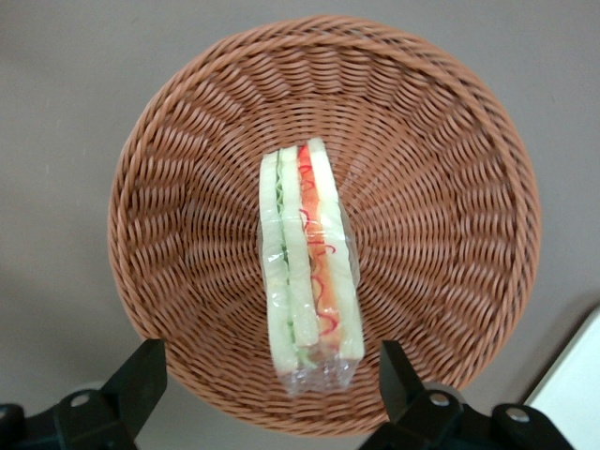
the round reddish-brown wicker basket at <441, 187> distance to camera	28cm.
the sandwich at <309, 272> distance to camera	20cm.
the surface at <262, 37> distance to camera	22cm.
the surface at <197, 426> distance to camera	34cm.
